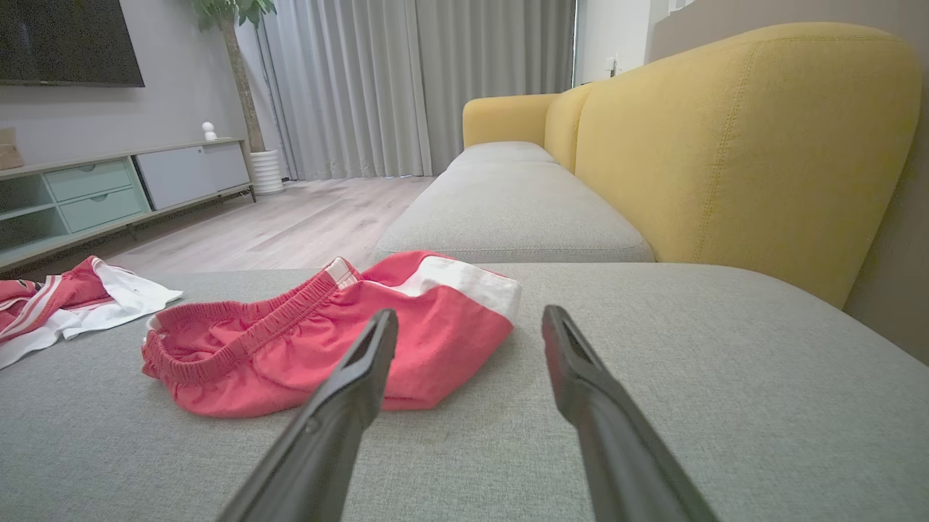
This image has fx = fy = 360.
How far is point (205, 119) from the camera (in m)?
2.75
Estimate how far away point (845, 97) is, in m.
0.47
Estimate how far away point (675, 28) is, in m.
1.30
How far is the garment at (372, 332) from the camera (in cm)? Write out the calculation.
Actual span: about 28.1 cm
Edge pixels: (144, 342), (511, 326)
Span in the image = sqrt((511 - 144)^2 + (342 - 326)^2) = 367 px
Depth = focal length * actual span / span in the image = 360 * 28.1 / 367 = 27.6 cm
